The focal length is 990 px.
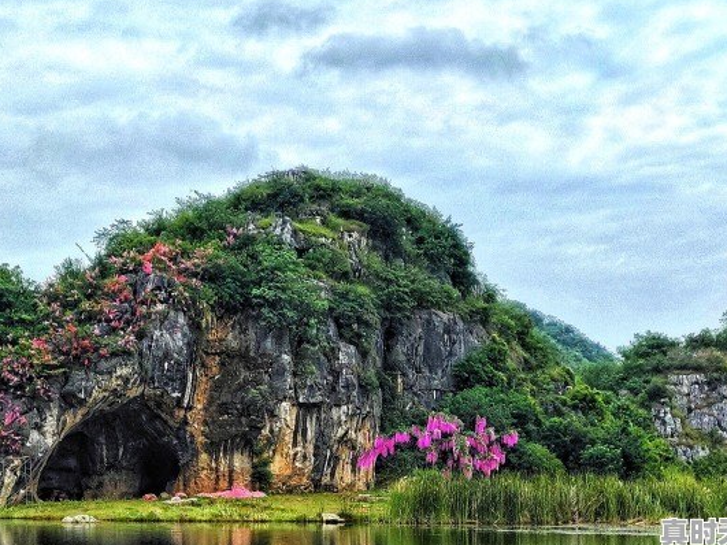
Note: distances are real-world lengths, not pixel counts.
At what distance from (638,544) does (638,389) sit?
55.8 m

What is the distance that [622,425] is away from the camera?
54256mm

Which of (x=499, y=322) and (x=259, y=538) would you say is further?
(x=499, y=322)

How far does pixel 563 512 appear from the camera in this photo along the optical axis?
3043 cm

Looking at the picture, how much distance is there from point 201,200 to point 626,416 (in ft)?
92.8

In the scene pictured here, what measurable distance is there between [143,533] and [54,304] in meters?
15.1

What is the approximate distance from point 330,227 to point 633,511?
2655 cm

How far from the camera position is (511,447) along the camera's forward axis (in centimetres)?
4731

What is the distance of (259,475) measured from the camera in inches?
1633

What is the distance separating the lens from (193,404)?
4114 cm

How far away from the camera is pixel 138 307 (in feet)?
131

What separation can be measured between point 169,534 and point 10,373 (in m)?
12.7

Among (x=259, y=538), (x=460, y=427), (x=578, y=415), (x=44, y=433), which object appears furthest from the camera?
(x=578, y=415)

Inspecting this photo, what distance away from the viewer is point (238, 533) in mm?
27861

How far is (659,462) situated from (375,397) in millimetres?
17297

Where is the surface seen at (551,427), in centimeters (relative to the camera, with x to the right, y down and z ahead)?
(945, 783, 5033)

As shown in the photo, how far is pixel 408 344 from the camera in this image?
169 feet

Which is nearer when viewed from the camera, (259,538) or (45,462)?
(259,538)

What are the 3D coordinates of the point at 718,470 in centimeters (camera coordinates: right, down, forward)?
(2135, 1191, 6034)

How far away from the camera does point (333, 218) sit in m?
54.1

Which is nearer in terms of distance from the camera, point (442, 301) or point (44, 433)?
point (44, 433)

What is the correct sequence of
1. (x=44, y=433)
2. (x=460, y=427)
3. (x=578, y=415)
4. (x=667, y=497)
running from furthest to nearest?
(x=578, y=415) > (x=460, y=427) > (x=44, y=433) > (x=667, y=497)

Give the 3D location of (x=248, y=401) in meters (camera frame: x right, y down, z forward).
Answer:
(-4.81, 5.41, 41.52)
